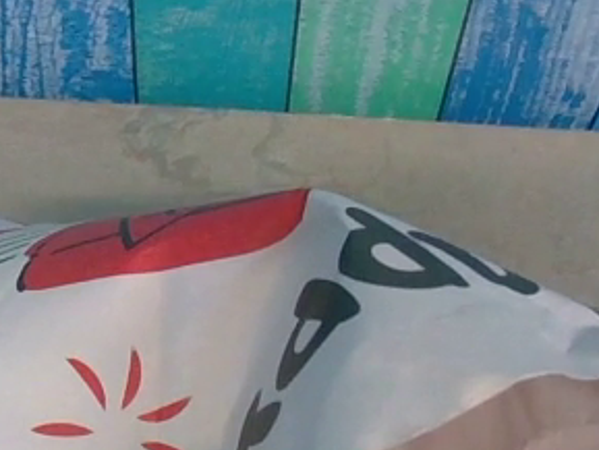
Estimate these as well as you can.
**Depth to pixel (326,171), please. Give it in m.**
0.461 m.

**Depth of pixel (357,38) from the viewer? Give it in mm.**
479 mm.

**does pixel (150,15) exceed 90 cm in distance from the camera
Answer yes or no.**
No.

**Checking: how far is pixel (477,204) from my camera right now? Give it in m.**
0.454 m.

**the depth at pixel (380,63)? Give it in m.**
0.491 m.

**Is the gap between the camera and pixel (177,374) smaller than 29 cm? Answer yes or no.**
Yes.

